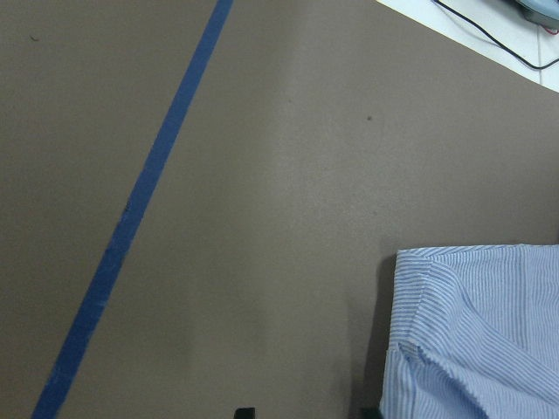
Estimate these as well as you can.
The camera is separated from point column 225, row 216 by 9.0 inches.
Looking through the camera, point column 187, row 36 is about 10.2 inches away.
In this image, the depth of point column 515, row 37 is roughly 22.6 inches.
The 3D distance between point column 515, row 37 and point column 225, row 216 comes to 22.2 inches.
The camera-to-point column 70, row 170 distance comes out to 8.2 inches.
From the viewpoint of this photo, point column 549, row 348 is 10.5 inches away.
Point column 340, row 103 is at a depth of 11.1 inches.
